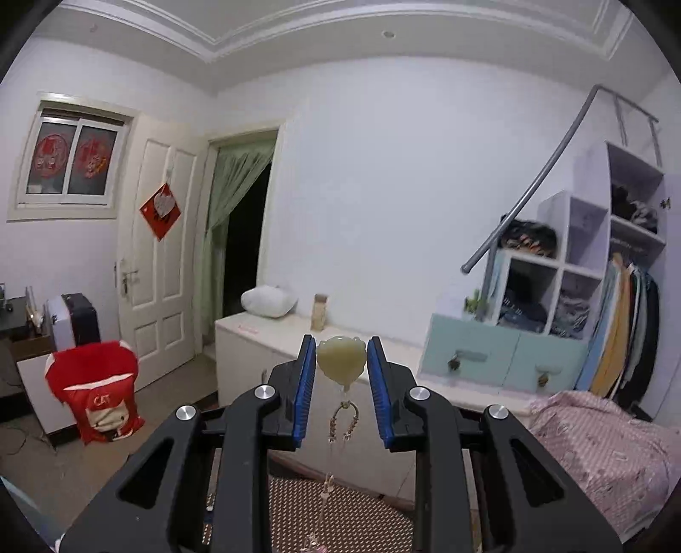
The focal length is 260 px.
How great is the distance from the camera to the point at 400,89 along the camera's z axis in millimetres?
1238

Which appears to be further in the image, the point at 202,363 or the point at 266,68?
the point at 202,363

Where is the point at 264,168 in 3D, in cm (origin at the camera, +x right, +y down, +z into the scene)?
(-58.1, -84.0, 184.6)

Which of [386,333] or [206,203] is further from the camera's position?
[206,203]

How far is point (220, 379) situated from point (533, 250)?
5.411 feet

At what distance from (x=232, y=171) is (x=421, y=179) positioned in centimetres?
154.8

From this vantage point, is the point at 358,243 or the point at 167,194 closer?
the point at 358,243

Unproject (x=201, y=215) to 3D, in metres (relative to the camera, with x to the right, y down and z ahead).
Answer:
(-1.184, -0.533, 2.002)

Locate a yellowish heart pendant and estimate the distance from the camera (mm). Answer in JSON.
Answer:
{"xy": [341, 358], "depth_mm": 125}

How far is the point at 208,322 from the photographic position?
7.615ft

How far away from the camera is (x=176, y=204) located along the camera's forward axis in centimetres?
167.2

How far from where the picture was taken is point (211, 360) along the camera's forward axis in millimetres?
2192

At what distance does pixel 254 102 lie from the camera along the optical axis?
164.9 centimetres

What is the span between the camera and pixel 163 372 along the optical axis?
67.75 inches

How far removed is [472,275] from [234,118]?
2.06 m

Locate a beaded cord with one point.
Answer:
[342, 419]

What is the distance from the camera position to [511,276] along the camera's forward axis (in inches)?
37.89

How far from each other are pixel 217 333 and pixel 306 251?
701 millimetres

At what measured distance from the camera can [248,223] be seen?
2133 mm
